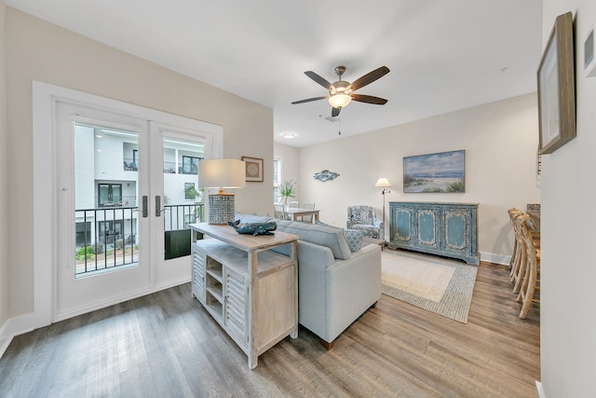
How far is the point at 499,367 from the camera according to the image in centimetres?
142

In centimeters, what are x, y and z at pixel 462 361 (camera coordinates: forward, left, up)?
(148, -115, -113)

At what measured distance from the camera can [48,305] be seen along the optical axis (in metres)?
1.87

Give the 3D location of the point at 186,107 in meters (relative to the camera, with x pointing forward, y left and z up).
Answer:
(2.72, 1.43, 1.17)

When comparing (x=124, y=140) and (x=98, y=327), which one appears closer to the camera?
(x=98, y=327)

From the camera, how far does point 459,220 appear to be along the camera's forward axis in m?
3.48

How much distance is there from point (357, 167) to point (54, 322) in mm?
5343

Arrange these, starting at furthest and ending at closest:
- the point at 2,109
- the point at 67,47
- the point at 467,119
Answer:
the point at 467,119 > the point at 67,47 > the point at 2,109

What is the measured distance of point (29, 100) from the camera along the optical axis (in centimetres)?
179

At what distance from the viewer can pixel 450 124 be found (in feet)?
12.6

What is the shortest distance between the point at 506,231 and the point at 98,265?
220 inches

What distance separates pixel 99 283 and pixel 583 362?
10.9 ft

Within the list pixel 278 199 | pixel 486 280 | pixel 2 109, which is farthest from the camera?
pixel 278 199

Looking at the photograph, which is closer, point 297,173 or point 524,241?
point 524,241

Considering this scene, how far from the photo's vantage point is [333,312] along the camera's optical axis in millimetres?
1582

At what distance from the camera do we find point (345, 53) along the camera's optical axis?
88.6 inches

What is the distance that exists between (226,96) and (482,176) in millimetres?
4367

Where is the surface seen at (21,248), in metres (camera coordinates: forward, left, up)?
(1.78, 2.32, -0.41)

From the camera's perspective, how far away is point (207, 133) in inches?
116

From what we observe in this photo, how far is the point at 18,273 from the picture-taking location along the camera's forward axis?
1770 mm

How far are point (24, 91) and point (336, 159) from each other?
5.15 m

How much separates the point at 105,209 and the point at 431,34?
370 centimetres

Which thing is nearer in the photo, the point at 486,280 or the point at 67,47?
the point at 67,47
